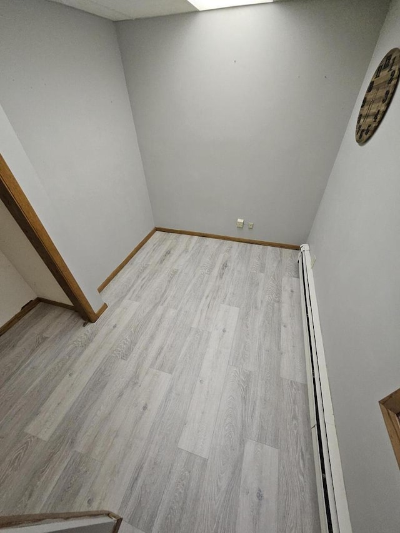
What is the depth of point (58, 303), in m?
1.996
